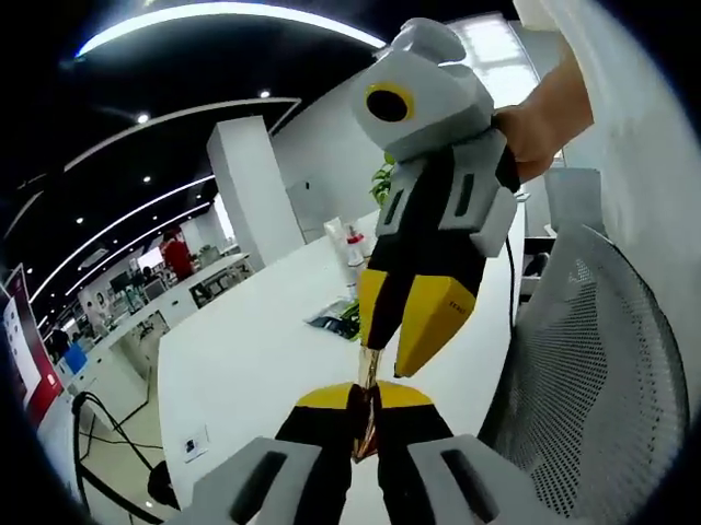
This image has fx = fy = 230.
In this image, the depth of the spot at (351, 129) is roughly 2580 mm.
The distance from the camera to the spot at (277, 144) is 3407 mm.
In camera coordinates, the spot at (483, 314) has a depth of 333 mm.
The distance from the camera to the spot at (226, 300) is 870 mm.
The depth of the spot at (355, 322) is 436 mm.
